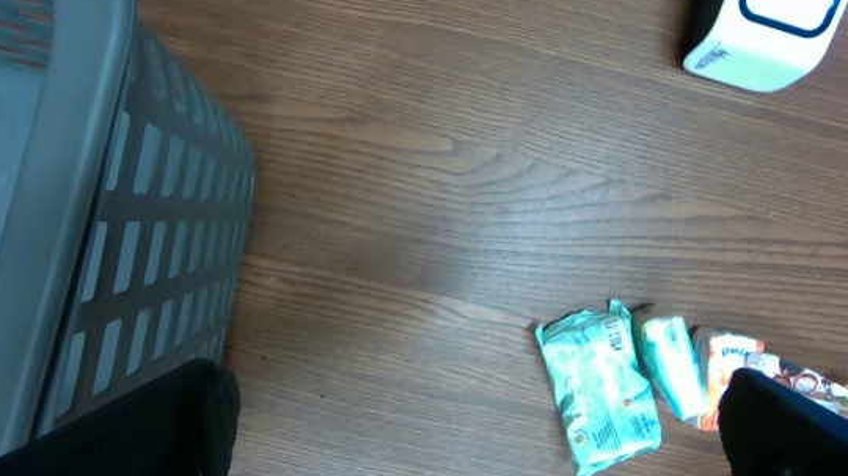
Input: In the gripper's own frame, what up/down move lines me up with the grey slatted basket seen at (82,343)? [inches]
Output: down 1.4
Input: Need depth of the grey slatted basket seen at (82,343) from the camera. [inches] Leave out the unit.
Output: 6.3
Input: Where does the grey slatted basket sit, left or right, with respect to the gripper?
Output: left
